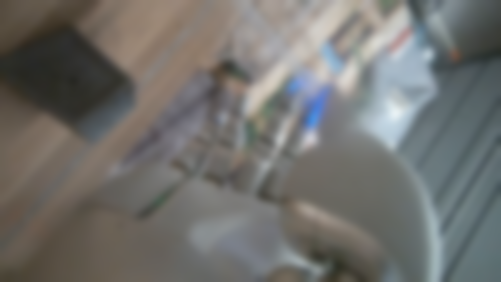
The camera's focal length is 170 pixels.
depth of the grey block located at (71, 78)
I'd estimate 12.6 cm.

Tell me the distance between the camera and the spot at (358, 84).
Somewhere near 72.1 cm.

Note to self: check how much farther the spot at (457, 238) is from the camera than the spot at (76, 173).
66.2 cm, approximately.

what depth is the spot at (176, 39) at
The spot at (176, 39) sits about 29.6 cm away.

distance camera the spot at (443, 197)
I'd estimate 114.6 cm.

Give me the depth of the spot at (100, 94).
Its depth is about 13.3 cm.

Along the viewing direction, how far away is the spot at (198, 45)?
Depth: 41.5 cm.

